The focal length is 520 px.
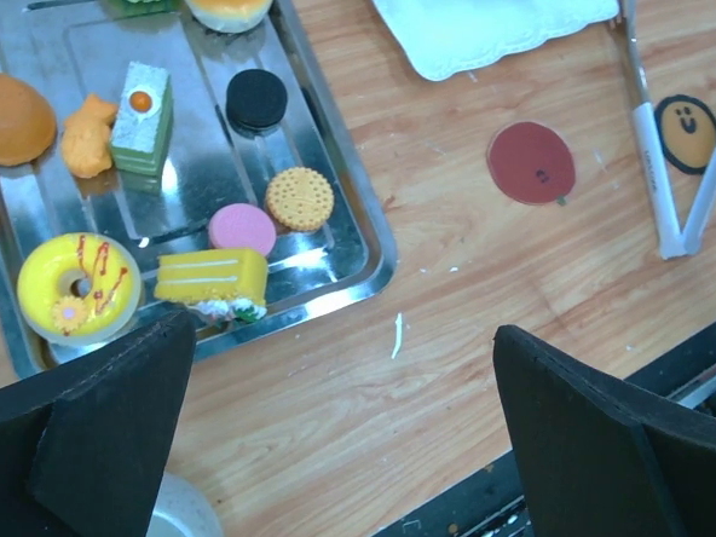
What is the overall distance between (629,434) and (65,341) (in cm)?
30.8

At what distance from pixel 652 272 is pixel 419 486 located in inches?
11.11

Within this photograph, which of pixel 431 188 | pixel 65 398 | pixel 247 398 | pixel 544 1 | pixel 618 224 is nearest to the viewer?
pixel 65 398

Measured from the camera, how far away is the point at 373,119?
1.394 ft

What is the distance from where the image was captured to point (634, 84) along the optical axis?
20.07 inches

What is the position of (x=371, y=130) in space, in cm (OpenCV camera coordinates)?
(1.1, -11.2, 42.2)

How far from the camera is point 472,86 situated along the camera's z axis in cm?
46.2

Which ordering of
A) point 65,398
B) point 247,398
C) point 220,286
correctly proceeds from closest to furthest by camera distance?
point 65,398
point 220,286
point 247,398

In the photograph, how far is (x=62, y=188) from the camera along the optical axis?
1.127ft

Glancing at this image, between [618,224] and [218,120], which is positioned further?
[618,224]

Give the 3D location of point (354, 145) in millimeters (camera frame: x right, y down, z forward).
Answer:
(-3, -97, 414)

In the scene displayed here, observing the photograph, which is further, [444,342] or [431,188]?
[431,188]

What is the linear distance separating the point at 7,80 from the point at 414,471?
1.215 feet

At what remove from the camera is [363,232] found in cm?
39.4

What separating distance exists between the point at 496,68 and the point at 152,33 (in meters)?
0.29

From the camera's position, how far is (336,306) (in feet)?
1.20

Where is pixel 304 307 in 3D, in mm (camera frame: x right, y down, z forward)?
(-37, 27, 360)

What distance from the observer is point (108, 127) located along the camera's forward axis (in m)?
0.34

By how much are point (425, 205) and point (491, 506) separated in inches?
9.22

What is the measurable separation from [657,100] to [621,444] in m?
0.55

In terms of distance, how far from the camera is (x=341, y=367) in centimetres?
36.5

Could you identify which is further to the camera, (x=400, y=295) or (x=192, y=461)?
(x=400, y=295)

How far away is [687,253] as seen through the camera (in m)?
0.46
